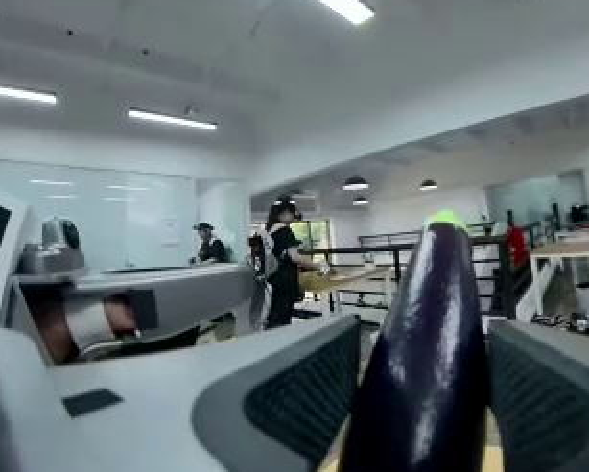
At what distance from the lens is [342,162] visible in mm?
3877

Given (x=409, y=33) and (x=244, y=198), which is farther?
(x=244, y=198)

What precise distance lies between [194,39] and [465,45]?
3.43 meters

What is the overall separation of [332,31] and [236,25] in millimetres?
1214

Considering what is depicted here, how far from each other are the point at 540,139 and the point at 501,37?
3095mm

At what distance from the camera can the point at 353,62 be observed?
358.2 cm

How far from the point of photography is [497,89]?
2.02 metres

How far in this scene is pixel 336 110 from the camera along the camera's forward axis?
3.94 meters

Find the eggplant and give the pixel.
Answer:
(413,411)

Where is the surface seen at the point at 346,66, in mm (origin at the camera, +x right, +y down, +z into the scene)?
(580, -2404, 3714)

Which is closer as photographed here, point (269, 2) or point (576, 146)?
point (269, 2)

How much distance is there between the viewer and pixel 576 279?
2704mm

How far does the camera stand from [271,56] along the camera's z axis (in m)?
3.86

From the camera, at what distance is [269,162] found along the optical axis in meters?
5.38

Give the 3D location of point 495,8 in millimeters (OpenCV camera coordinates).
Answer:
(1844, -2351, 1865)

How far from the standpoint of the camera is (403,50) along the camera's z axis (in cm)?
289.1

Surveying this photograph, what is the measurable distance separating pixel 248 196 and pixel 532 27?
5.32m

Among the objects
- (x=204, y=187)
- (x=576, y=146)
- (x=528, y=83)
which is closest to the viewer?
(x=528, y=83)
